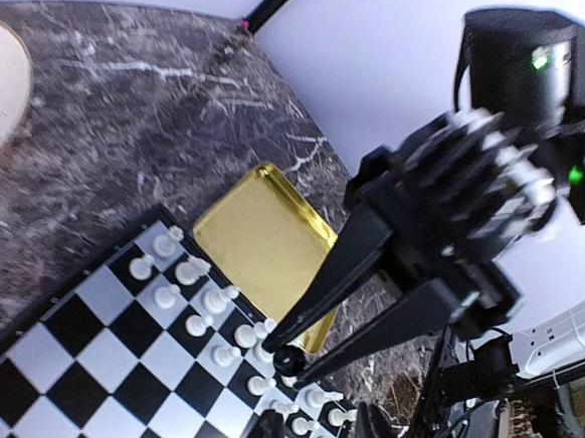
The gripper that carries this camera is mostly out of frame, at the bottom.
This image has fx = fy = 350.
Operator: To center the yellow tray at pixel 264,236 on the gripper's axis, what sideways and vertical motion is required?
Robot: left 0.056 m and down 0.061 m
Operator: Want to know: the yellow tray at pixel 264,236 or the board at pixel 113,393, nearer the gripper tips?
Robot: the board
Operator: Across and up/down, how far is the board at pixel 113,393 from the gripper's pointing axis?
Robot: left 0.129 m and down 0.075 m
